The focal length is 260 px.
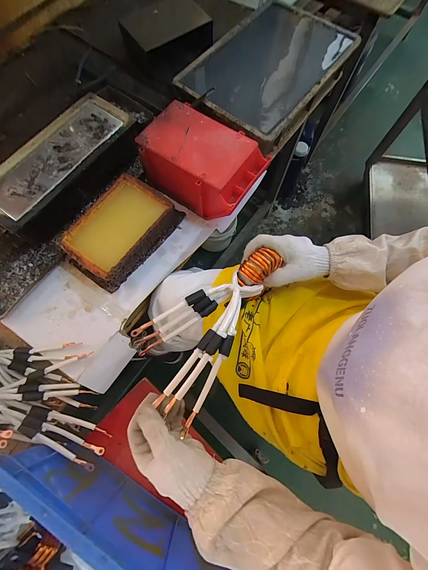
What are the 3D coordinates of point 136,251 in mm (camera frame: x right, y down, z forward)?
(-149, -64, 492)

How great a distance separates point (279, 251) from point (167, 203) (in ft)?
0.809

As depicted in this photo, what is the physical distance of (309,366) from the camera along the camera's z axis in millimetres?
402

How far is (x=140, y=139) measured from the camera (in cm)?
49.5

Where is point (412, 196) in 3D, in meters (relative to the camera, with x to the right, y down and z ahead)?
(1.087, -0.485, 1.408)

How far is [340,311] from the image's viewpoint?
0.434 meters

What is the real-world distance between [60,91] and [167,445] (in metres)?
0.872

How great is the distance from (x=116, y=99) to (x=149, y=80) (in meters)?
0.203

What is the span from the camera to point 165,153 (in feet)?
1.592

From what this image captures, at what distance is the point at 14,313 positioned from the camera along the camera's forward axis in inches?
19.86

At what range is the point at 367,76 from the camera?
180.4 cm

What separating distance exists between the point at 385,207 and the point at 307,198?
0.429 meters

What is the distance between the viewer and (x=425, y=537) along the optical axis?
6.37 inches

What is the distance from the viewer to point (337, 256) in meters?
0.398

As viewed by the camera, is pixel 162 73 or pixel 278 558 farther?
pixel 162 73

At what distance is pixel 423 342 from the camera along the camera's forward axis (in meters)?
0.212

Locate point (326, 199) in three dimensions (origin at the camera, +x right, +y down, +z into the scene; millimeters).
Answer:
(668, -510, 1526)

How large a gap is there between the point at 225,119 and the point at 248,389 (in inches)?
22.66

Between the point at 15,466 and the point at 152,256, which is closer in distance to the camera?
the point at 15,466

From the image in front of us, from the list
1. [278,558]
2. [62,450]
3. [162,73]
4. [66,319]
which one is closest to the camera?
[278,558]

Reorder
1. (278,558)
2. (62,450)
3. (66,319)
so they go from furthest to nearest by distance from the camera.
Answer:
(66,319)
(62,450)
(278,558)

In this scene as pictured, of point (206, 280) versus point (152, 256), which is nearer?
point (206, 280)

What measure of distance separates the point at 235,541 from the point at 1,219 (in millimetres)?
612
